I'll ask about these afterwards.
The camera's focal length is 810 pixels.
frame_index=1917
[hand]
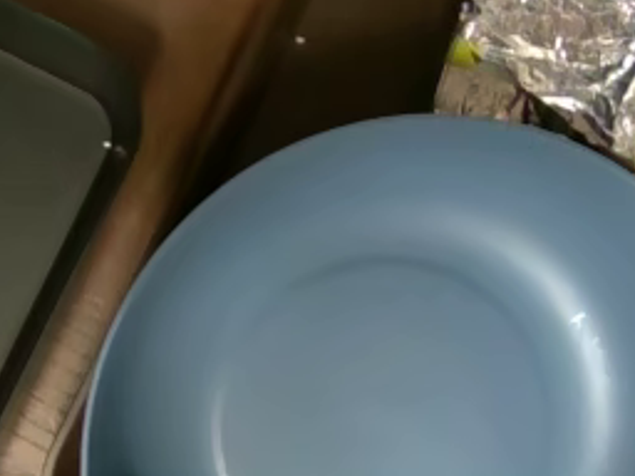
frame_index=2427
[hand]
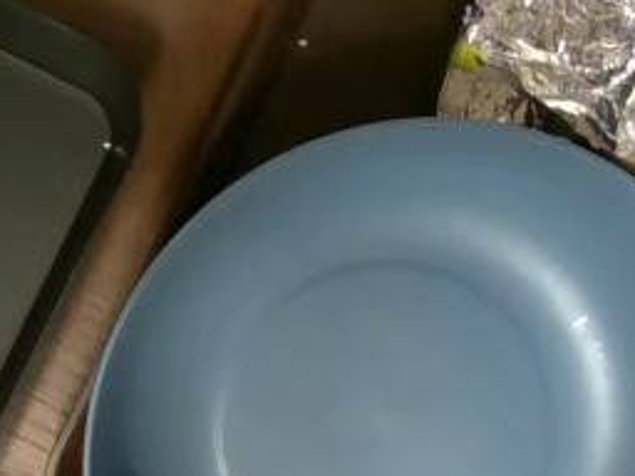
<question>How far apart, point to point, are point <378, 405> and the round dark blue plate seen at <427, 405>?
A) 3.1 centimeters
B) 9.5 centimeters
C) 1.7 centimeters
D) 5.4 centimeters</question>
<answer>C) 1.7 centimeters</answer>
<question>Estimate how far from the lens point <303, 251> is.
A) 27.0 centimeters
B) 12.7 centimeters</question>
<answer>A) 27.0 centimeters</answer>
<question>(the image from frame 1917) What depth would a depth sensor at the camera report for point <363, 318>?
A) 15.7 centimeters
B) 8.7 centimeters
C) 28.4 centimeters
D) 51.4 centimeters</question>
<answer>C) 28.4 centimeters</answer>
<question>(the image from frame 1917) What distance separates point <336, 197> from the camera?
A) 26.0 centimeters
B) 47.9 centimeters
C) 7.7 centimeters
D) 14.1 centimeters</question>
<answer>A) 26.0 centimeters</answer>
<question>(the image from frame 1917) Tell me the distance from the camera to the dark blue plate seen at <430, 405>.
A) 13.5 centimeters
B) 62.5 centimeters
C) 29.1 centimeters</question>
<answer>C) 29.1 centimeters</answer>
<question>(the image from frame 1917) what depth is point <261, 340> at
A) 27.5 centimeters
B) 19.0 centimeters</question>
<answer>A) 27.5 centimeters</answer>
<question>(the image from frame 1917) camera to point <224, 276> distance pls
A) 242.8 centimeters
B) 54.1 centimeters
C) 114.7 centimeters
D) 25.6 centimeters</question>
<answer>D) 25.6 centimeters</answer>
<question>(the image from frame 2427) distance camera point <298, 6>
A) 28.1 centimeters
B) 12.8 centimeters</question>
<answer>A) 28.1 centimeters</answer>
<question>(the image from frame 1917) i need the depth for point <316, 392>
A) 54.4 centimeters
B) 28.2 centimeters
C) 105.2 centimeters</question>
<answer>B) 28.2 centimeters</answer>
